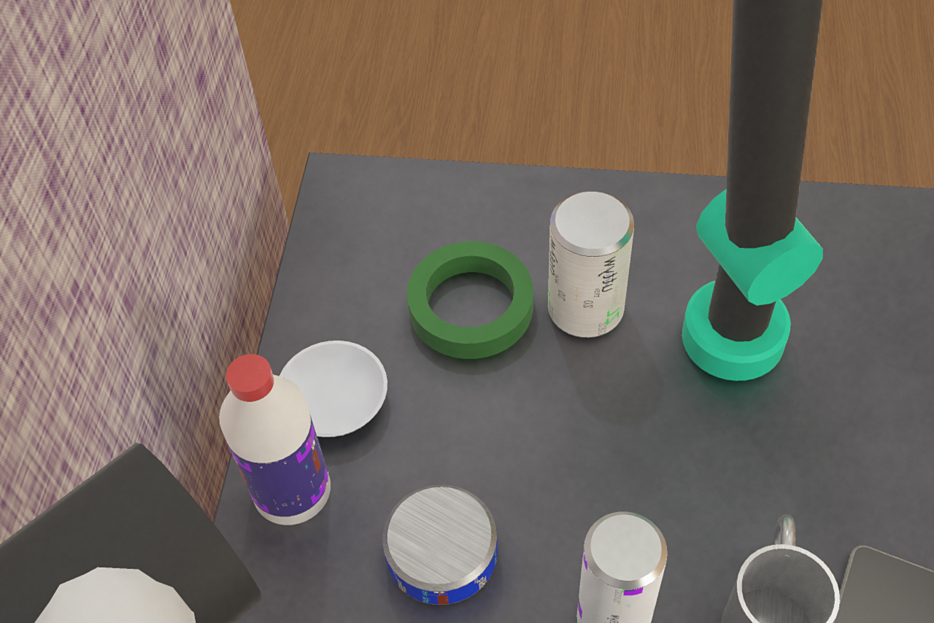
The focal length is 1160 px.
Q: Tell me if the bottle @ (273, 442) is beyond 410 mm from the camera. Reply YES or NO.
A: YES
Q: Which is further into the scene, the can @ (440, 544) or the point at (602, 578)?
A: the can @ (440, 544)
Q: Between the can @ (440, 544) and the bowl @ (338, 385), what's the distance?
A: approximately 184 mm
